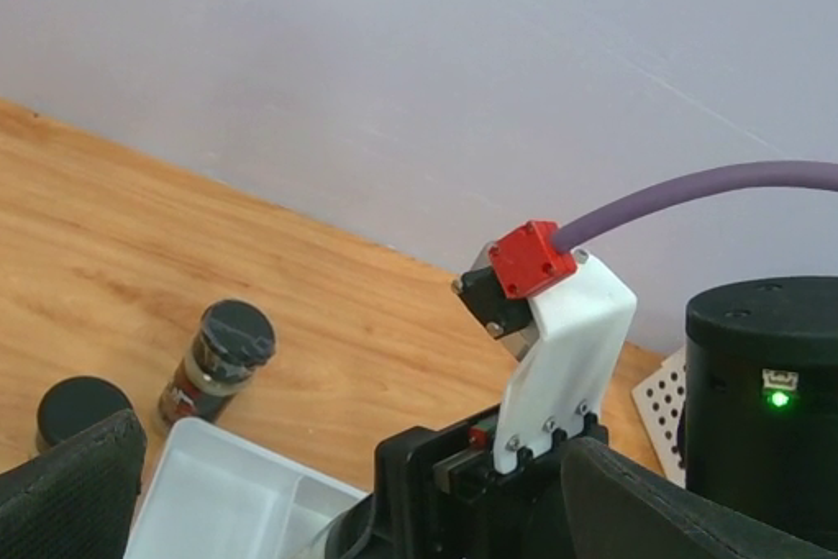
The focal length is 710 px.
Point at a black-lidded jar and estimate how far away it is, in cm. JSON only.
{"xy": [230, 351], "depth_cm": 36.0}
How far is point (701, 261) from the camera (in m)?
0.64
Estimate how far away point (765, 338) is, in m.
0.15
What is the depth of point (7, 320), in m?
0.42
